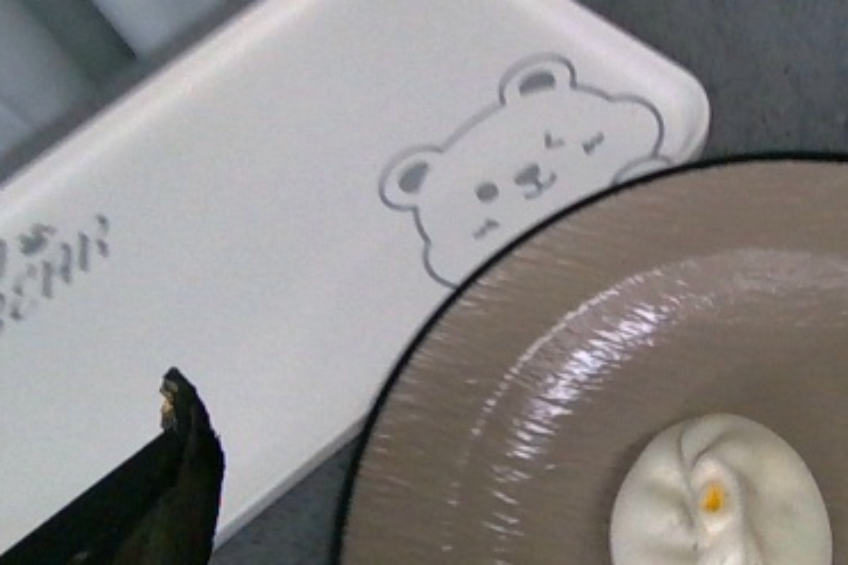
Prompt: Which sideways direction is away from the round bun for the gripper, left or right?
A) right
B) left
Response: B

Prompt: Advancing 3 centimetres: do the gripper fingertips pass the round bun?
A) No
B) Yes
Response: A

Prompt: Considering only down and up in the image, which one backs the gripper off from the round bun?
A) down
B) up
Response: B

